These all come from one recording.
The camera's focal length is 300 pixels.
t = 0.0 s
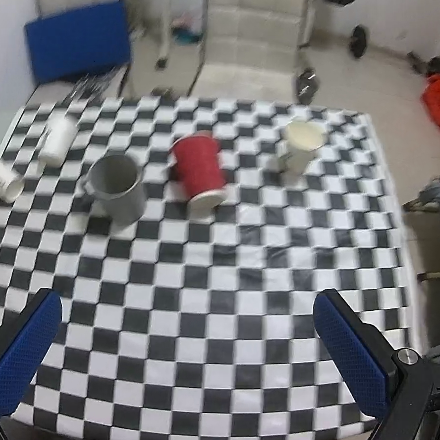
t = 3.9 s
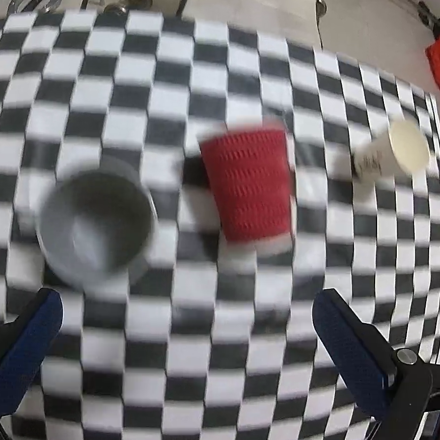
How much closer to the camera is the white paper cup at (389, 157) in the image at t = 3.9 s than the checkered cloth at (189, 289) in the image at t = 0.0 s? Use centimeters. 18.7 cm
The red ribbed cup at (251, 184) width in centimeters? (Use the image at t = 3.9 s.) 7.6 cm
